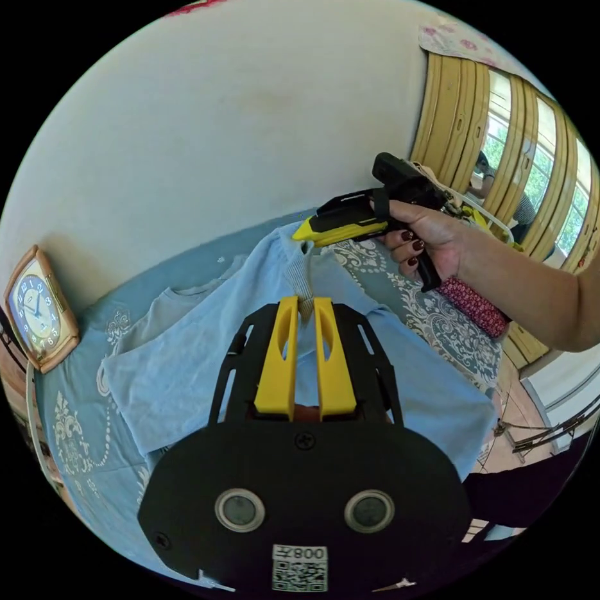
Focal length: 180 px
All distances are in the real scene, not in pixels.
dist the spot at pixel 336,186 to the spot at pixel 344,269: 63.2 centimeters.
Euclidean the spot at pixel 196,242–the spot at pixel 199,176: 25.4 centimeters.
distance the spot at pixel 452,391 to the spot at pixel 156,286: 92.9 centimeters.
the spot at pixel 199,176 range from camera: 48.6 centimeters.
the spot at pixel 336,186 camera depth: 88.5 centimeters.
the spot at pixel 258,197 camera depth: 68.5 centimeters.
